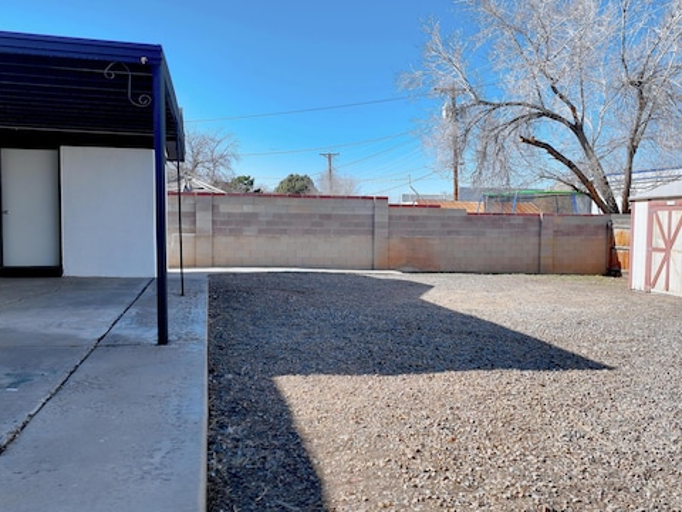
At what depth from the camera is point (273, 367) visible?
5.43 meters

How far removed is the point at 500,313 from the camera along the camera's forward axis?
356 inches

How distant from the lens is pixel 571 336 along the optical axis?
7225 millimetres

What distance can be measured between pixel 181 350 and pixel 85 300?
127 inches

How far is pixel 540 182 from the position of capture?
20085 mm

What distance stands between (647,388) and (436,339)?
2479 mm

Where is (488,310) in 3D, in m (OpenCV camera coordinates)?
(2.33, 0.87, 9.36)

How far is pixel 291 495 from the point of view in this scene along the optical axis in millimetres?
2998

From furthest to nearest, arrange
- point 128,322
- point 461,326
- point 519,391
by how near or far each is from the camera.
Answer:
point 461,326, point 128,322, point 519,391

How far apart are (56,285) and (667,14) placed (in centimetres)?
1645

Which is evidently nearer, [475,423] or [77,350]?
[475,423]

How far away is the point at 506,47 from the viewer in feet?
58.3

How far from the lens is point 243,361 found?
5.58 metres

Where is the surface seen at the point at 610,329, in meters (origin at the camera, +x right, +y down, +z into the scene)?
(3.61, 0.98, 7.81)

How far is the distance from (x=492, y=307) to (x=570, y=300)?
2111 mm

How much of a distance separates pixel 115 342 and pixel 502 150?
604 inches

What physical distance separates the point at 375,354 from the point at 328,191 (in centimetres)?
4548

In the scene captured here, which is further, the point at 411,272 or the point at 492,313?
the point at 411,272

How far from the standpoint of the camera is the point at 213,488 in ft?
9.91

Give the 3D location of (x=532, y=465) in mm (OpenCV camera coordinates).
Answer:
(1076, 1180, 3306)

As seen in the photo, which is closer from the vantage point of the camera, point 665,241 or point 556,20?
point 665,241

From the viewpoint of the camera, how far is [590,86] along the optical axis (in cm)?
1736

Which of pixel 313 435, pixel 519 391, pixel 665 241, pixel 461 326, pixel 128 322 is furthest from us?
pixel 665 241
